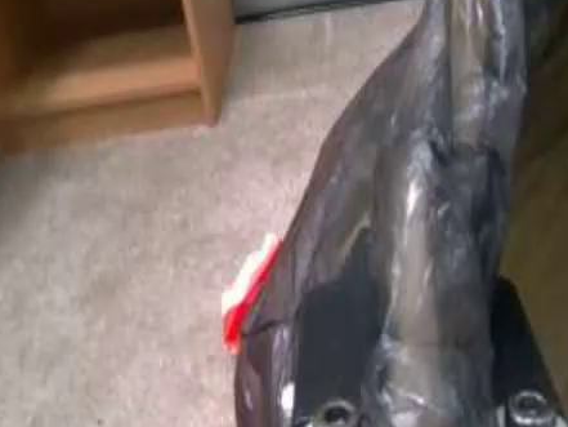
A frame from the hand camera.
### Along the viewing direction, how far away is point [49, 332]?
The depth is 82.6 cm.

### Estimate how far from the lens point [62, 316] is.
The depth is 84.0 cm.

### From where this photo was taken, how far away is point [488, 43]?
The depth is 12.2 cm.

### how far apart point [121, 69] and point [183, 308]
Around 46.1 cm, point to point.

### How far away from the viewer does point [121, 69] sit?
Looks like 114.5 cm.

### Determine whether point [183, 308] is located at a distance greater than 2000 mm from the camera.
no

